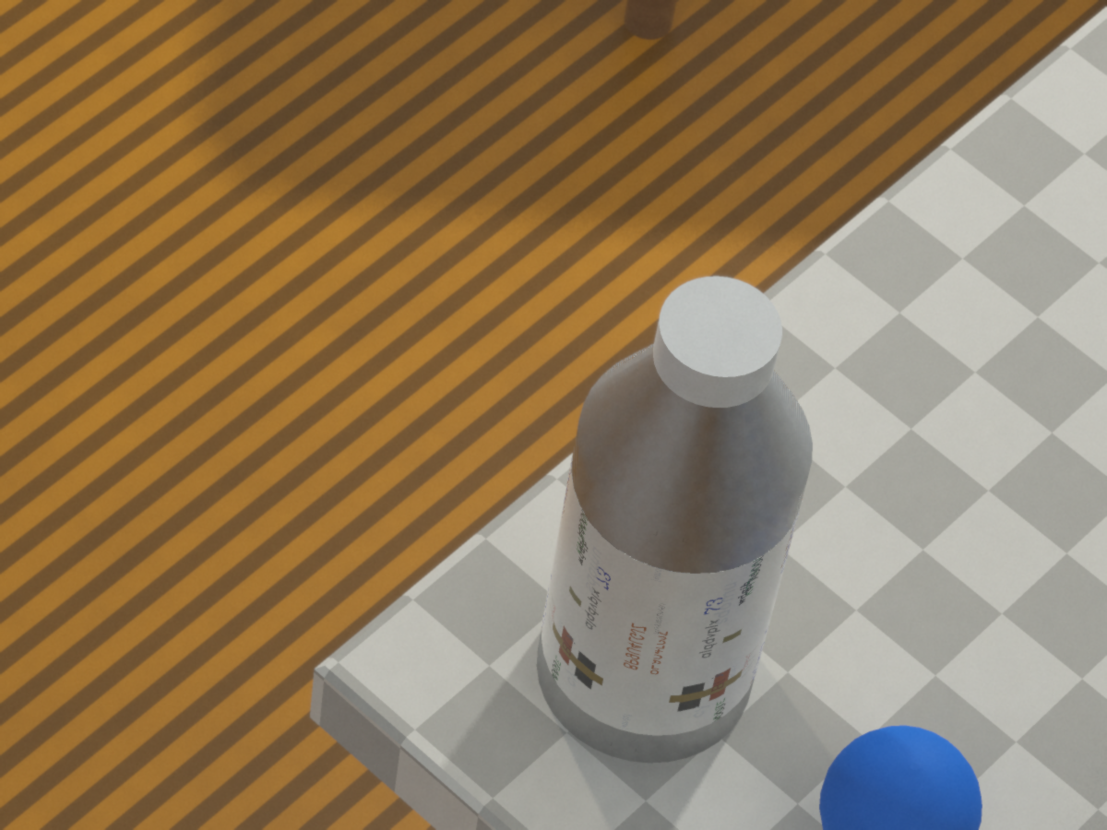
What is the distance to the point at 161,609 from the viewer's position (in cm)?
207.7

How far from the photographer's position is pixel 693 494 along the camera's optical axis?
1.002 meters

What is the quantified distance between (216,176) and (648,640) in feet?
4.011

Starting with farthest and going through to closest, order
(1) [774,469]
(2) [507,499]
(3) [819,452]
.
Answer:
(2) [507,499] → (3) [819,452] → (1) [774,469]

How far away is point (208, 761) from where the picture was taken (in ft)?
6.659

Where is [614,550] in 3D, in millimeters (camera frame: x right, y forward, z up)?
(15, 1024, -34)

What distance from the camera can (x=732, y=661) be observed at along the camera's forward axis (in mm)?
1067

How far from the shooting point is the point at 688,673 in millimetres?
1061

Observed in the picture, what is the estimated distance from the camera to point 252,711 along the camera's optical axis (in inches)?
80.64

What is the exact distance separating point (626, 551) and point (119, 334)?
3.872 feet

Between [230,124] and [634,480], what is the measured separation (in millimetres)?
1282

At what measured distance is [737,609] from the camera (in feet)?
3.418

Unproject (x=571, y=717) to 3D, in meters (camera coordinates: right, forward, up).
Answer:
(0.005, 1.096, -0.081)

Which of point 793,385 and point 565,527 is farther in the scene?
point 793,385

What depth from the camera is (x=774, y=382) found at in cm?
100.5

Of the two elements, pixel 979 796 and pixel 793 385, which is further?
pixel 793 385

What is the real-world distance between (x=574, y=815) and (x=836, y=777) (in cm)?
7.3

